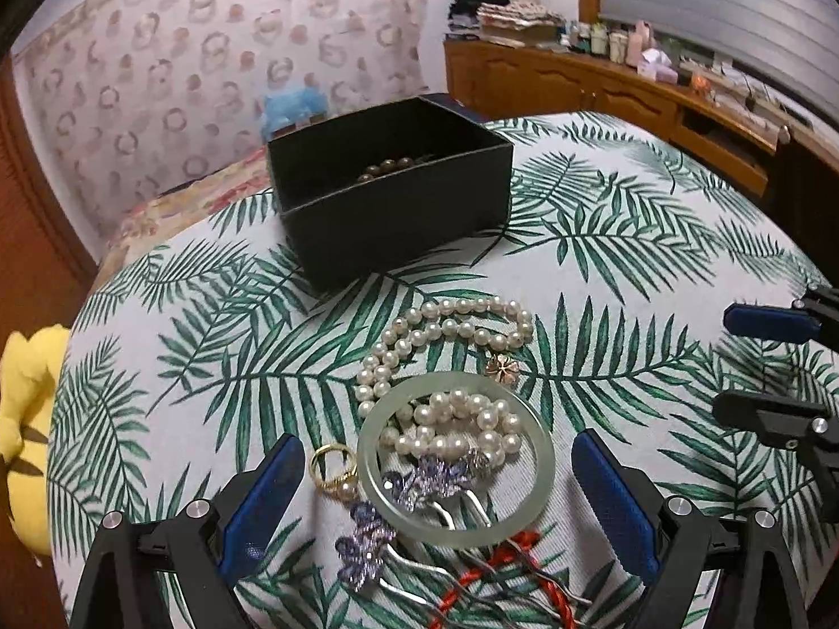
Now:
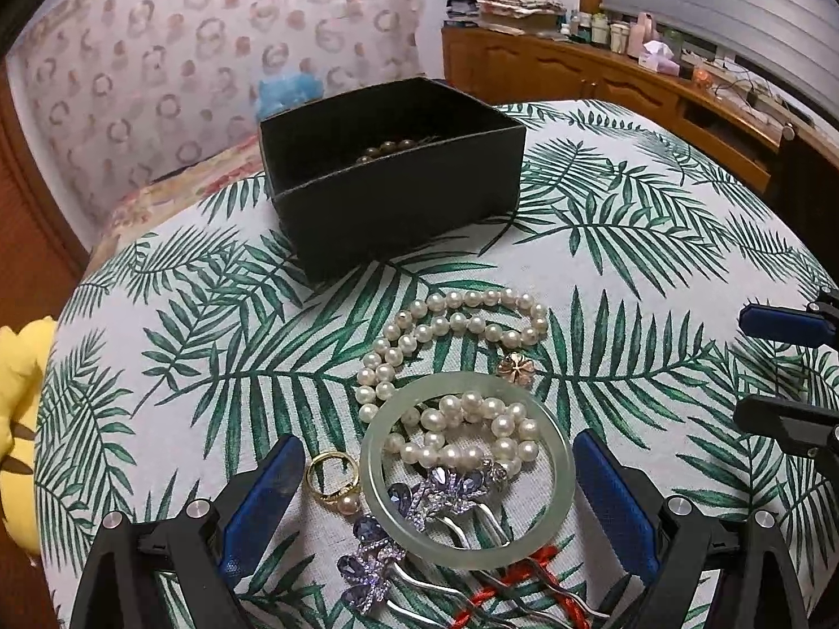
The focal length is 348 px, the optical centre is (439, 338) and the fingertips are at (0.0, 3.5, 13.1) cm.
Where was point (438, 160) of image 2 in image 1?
[434, 178]
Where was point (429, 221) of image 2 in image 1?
[425, 236]
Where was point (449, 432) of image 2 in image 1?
[439, 426]
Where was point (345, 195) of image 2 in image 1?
[348, 212]
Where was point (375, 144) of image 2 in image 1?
[376, 162]
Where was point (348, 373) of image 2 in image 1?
[349, 374]
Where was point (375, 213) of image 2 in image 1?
[374, 229]
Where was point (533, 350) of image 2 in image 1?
[519, 352]
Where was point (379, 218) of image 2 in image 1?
[378, 233]
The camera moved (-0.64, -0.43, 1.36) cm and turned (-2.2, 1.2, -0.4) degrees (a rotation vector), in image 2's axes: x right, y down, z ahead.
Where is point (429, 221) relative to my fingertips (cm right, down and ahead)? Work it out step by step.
Match in image 1: (425, 236)
Lens distortion: small
With the camera's turn undone = (425, 236) rotated by (2.2, -1.2, 0.4) degrees = (418, 221)
Disparity in x = 418 - 429 = -11 px
Pixels from centre = 418 - 439 = -21 px
Depth = (focal length * move right - pixels from centre * move ahead) / disparity = (348 * (-0.64) - (-21) * 1.36) / (-11) = (-222.72 - (-28.56)) / (-11) = -194.16 / (-11) = 17.7 cm
Right of the camera ≈ -0.5 cm
Down from the camera ≈ -6.2 cm
Offset = (right, down, depth) - fingertips = (-0.5, -6.2, 17.7) - (0.0, 3.5, 13.1) = (-0.5, -9.7, 4.6) cm
Is that point where the fingertips would close? no
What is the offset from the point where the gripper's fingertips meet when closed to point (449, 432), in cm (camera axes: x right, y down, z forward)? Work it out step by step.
Match in image 1: (439, 426)
Lens distortion: small
With the camera's turn undone = (439, 426) rotated by (2.2, -1.2, 0.4) degrees = (431, 412)
Disparity in y = 412 - 432 = -20 px
Pixels from centre = 412 - 338 = 74 px
Depth = (focal length * move down - pixels from centre * move ahead) / disparity = (348 * (-0.43) - 74 * 1.36) / (-20) = (-149.64 - 100.64) / (-20) = -250.28 / (-20) = 12.5 cm
Right of the camera = (x - centre x) * depth / focal length = (449 - 439) * 12.5 / 348 = 0.4 cm
Down from the camera = (y - centre y) * depth / focal length = (432 - 338) * 12.5 / 348 = 3.4 cm
Offset = (right, down, depth) - fingertips = (0.4, 3.4, 12.5) - (0.0, 3.5, 13.1) = (0.4, -0.1, -0.6) cm
Is that point where the fingertips would close? yes
